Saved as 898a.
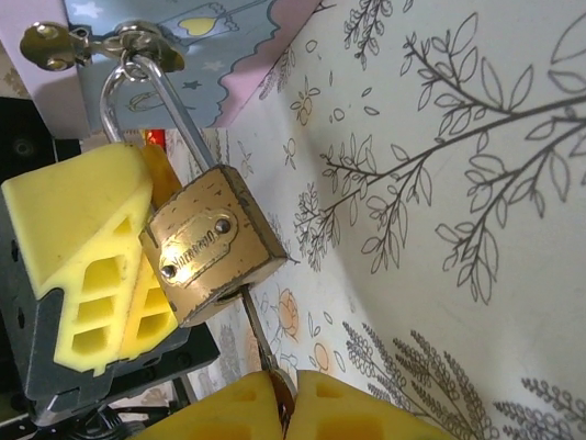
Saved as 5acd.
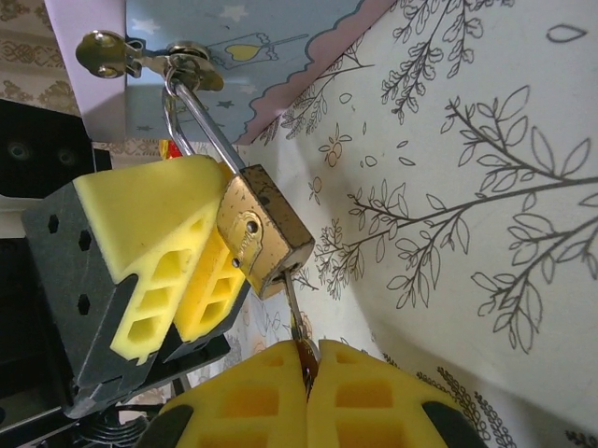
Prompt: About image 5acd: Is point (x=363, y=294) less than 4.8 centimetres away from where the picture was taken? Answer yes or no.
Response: no

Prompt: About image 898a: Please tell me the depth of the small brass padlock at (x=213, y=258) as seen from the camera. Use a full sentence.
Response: Relative to the camera, the small brass padlock at (x=213, y=258) sits at a depth of 9.3 centimetres.

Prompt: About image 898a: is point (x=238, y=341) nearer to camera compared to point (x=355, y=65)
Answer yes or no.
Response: no

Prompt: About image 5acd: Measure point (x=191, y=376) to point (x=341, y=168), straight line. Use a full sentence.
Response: Between point (x=191, y=376) and point (x=341, y=168), the distance is 37.0 centimetres.

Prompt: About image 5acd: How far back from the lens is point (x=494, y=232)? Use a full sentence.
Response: The distance between the lens and point (x=494, y=232) is 6.6 centimetres.

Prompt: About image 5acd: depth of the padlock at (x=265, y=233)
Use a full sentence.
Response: The padlock at (x=265, y=233) appears at a camera distance of 9.0 centimetres.

